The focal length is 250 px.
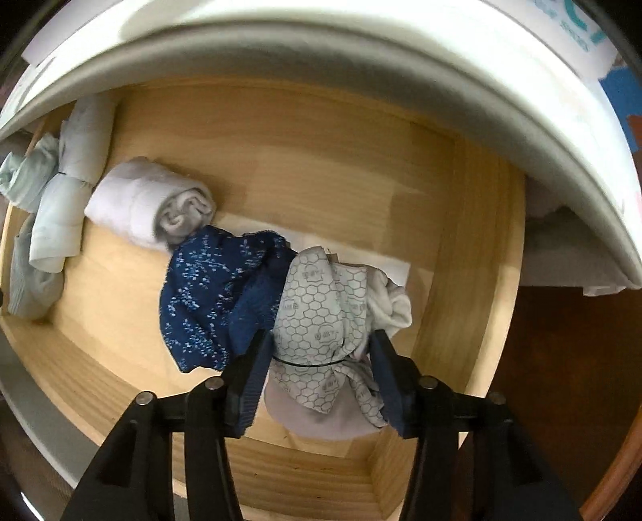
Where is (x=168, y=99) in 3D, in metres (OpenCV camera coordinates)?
(-0.152, -0.174, 0.169)

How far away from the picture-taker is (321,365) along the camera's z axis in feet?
0.342

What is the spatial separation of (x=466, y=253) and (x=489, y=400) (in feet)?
0.328

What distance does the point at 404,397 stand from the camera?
0.070m

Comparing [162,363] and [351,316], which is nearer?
[351,316]

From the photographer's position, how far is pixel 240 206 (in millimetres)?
171

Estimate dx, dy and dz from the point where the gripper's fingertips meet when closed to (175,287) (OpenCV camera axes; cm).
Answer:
(-8.8, -2.7, 0.2)

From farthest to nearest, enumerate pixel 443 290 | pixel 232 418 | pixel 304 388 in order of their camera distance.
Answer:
pixel 443 290 → pixel 304 388 → pixel 232 418

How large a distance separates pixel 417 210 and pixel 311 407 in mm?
153

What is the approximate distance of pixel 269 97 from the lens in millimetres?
172

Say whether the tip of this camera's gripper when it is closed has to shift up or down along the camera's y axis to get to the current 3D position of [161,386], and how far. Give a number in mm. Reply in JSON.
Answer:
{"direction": "down", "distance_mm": 61}

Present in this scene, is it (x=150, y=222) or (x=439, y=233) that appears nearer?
(x=150, y=222)

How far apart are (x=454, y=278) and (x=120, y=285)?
0.262m

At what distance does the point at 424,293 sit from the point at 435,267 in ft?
0.073

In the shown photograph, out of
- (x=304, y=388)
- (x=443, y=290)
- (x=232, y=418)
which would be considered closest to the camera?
(x=232, y=418)

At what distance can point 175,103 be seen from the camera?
0.170 metres

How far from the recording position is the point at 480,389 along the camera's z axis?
95mm

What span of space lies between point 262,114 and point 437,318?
208 mm

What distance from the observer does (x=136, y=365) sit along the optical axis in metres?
0.164

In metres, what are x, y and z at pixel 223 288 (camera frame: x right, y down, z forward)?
(-0.054, 0.009, 0.133)

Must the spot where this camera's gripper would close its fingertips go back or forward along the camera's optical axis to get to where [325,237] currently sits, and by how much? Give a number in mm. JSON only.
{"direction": "forward", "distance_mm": 43}

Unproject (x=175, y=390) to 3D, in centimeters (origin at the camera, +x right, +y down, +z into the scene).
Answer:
(-12.1, 9.9, 16.5)

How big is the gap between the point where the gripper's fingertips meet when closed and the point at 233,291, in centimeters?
5.6

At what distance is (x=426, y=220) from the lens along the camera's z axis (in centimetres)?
17.6

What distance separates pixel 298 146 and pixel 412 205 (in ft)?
0.322

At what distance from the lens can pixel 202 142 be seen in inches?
6.69
